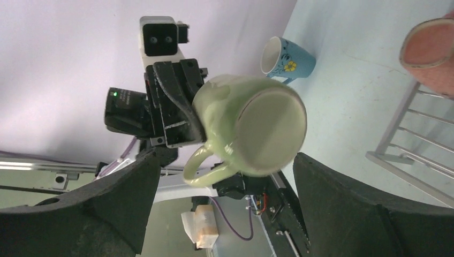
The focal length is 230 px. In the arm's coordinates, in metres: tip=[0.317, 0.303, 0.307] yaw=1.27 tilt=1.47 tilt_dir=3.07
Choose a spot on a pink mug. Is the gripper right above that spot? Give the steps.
Pink mug: pixel (426, 58)
Going straight down, the gripper lands at: (419, 179)
Error right in the image ≈ 0.058 m
Error up in the image ≈ 0.088 m
Image right, in the arm's axes = (cos(yaw), sin(yaw)) = (cos(1.27), sin(1.27)) = (0.296, 0.955)
Image up, in the arm's axes = (-sin(yaw), cos(yaw)) = (-0.955, 0.296)
Move = error right * image right + error up * image up = 0.058 * (0.296, 0.955) + 0.088 * (-0.955, 0.296) = (-0.067, 0.081) m
Goal = tip + move = (0.317, 0.303) + (-0.067, 0.081) = (0.250, 0.384) m
Distance to move = sqrt((-0.067)^2 + 0.081^2) = 0.105 m
Lined up (within 0.02 m)? 0.105 >= 0.02, so no
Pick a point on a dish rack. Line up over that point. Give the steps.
Dish rack: pixel (406, 159)
Going straight down, the gripper lands at: (419, 179)
Error right in the image ≈ -0.052 m
Error up in the image ≈ 0.047 m
Image right, in the arm's axes = (cos(yaw), sin(yaw)) = (cos(1.27), sin(1.27)) = (0.296, 0.955)
Image up, in the arm's axes = (-sin(yaw), cos(yaw)) = (-0.955, 0.296)
Move = error right * image right + error up * image up = -0.052 * (0.296, 0.955) + 0.047 * (-0.955, 0.296) = (-0.060, -0.036) m
Goal = tip + move = (0.317, 0.303) + (-0.060, -0.036) = (0.257, 0.267) m
Distance to move = sqrt((-0.060)^2 + (-0.036)^2) = 0.070 m
Already lined up (within 0.02 m)? 0.070 >= 0.02, so no
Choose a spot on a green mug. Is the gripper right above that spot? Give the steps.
Green mug: pixel (249, 108)
Going straight down, the gripper lands at: (419, 179)
Error right in the image ≈ 0.003 m
Error up in the image ≈ 0.037 m
Image right, in the arm's axes = (cos(yaw), sin(yaw)) = (cos(1.27), sin(1.27)) = (0.296, 0.955)
Image up, in the arm's axes = (-sin(yaw), cos(yaw)) = (-0.955, 0.296)
Move = error right * image right + error up * image up = 0.003 * (0.296, 0.955) + 0.037 * (-0.955, 0.296) = (-0.034, 0.014) m
Goal = tip + move = (0.317, 0.303) + (-0.034, 0.014) = (0.283, 0.317) m
Distance to move = sqrt((-0.034)^2 + 0.014^2) = 0.037 m
Lined up (within 0.02 m)? 0.037 >= 0.02, so no
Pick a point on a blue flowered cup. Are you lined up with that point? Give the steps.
Blue flowered cup: pixel (287, 61)
Going straight down, the gripper lands at: (419, 179)
Error right in the image ≈ -0.166 m
Error up in the image ≈ 0.278 m
Image right, in the arm's axes = (cos(yaw), sin(yaw)) = (cos(1.27), sin(1.27)) = (0.296, 0.955)
Image up, in the arm's axes = (-sin(yaw), cos(yaw)) = (-0.955, 0.296)
Move = error right * image right + error up * image up = -0.166 * (0.296, 0.955) + 0.278 * (-0.955, 0.296) = (-0.315, -0.076) m
Goal = tip + move = (0.317, 0.303) + (-0.315, -0.076) = (0.002, 0.227) m
Distance to move = sqrt((-0.315)^2 + (-0.076)^2) = 0.324 m
Lined up (within 0.02 m)? 0.324 >= 0.02, so no
